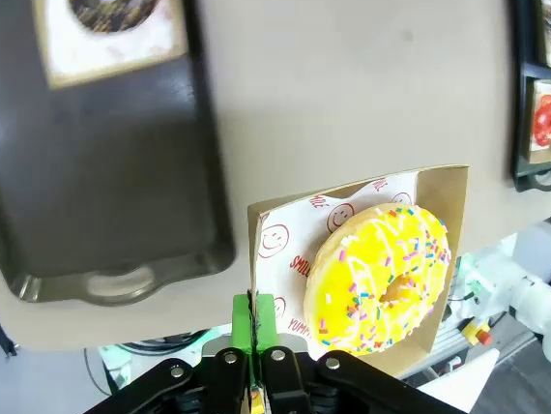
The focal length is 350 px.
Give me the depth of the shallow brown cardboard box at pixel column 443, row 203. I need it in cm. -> Roughly 17.7 cm from the viewpoint.
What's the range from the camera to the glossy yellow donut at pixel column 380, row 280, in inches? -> It's about 6.1 in away.
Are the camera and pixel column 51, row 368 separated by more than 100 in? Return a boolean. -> False
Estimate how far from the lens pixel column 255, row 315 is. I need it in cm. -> Close to 12.3 cm.
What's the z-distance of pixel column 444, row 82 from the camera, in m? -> Roughly 0.422 m.
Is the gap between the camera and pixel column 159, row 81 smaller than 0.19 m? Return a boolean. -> False
